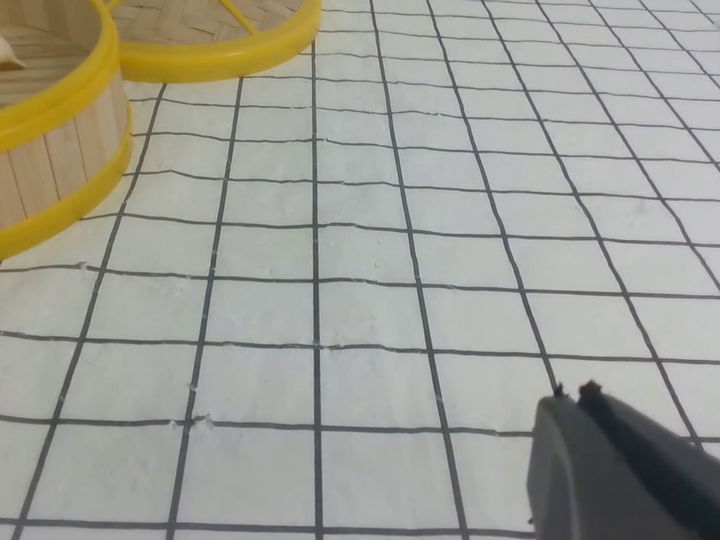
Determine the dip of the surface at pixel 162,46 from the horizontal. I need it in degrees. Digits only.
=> 14
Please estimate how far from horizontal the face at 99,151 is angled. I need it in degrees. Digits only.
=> 90
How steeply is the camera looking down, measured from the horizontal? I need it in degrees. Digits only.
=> 42
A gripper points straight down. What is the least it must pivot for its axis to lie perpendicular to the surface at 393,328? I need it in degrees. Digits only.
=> 0
